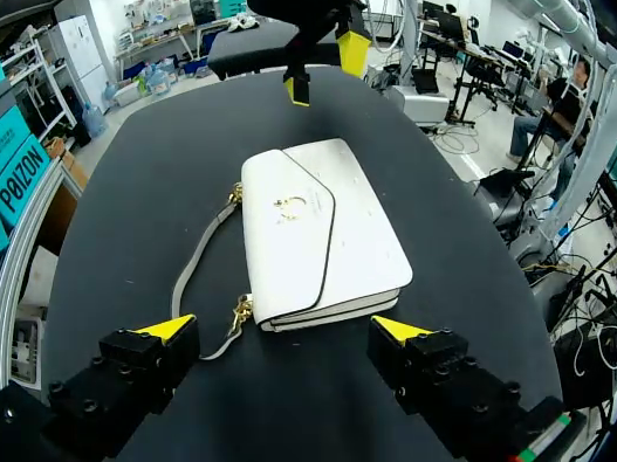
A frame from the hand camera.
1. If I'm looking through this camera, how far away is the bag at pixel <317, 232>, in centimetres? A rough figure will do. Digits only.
23
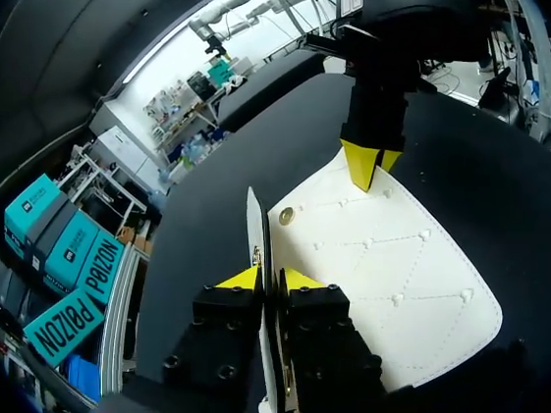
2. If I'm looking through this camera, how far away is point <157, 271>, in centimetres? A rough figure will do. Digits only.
41
